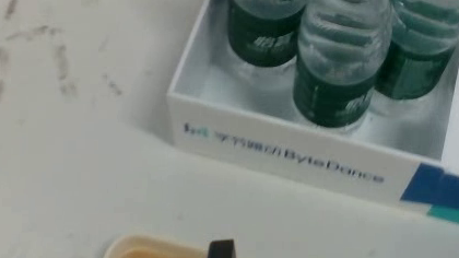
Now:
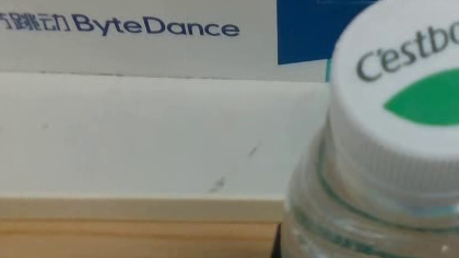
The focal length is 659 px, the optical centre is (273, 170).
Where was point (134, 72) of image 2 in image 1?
[306, 181]
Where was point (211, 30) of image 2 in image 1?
[366, 176]
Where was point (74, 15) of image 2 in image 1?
[287, 150]
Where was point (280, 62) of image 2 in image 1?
[401, 199]
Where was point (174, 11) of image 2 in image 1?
[348, 163]
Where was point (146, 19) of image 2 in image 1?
[330, 162]
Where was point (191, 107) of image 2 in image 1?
[337, 213]
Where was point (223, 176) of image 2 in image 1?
out of view
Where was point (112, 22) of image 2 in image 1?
[307, 158]
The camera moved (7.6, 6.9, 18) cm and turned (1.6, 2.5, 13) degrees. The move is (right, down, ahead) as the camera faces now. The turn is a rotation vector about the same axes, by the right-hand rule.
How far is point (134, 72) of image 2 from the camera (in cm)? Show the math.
Same point in image 1: (306, 181)
Lens distortion: small
Corrected for the turn = (306, 181) rotated by (-1.6, -2.5, -13) degrees = (281, 195)
Disparity in x = 281 - 134 = 147 px
Pixels from centre = 281 - 273 = 8 px
Depth = (focal length × move right - pixels from centre × move ahead) / disparity = (659 × 7.6 - 8 × 18) / 147 = (5008.4 - 144) / 147 = 4864.4 / 147 = 33.1 cm
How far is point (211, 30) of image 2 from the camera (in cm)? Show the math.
Same point in image 1: (366, 176)
Lens distortion: small
Corrected for the turn = (366, 176) rotated by (-1.6, -2.5, -13) degrees = (338, 176)
Disparity in y = 176 - 30 = 146 px
Pixels from centre = 176 - 170 = 6 px
Depth = (focal length × move down - pixels from centre × move ahead) / disparity = (659 × 6.9 - 6 × 18) / 146 = (4547.1 - 108) / 146 = 4439.1 / 146 = 30.4 cm
